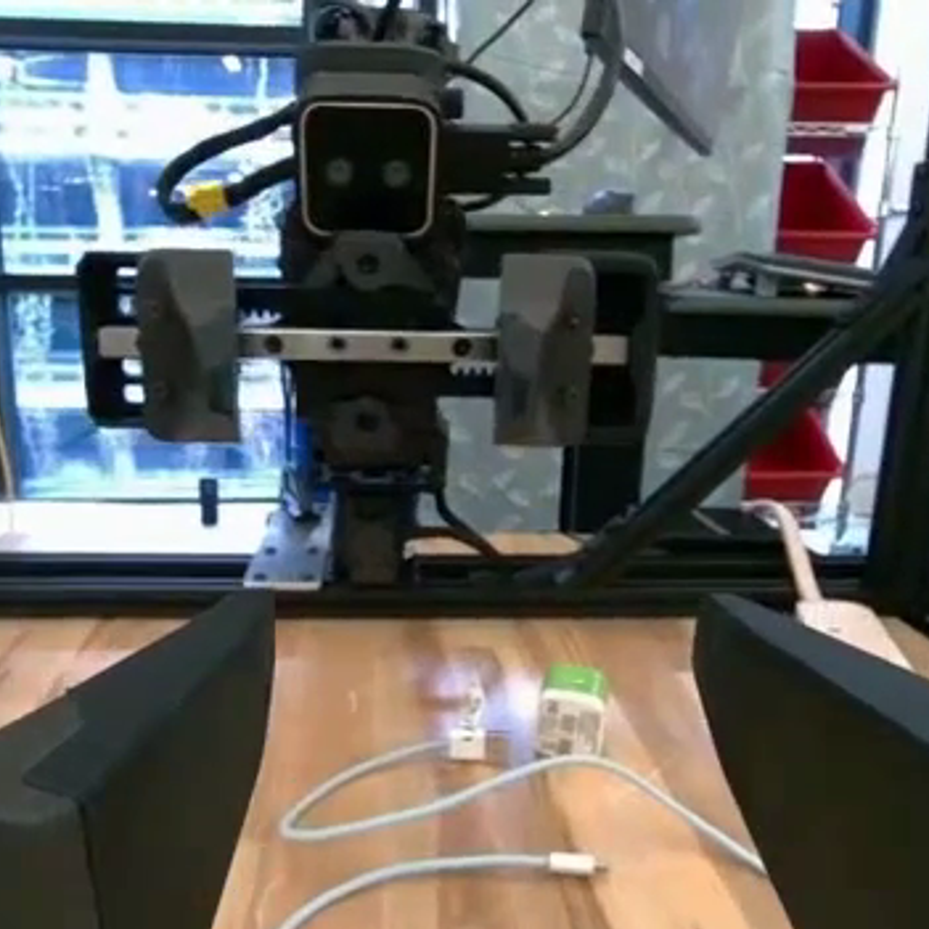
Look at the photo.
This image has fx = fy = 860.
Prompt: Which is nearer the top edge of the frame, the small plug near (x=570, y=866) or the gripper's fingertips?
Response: the gripper's fingertips

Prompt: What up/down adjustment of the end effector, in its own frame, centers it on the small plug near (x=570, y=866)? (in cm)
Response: 20.6 cm down

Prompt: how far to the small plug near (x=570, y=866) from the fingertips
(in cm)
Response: 27.6 cm

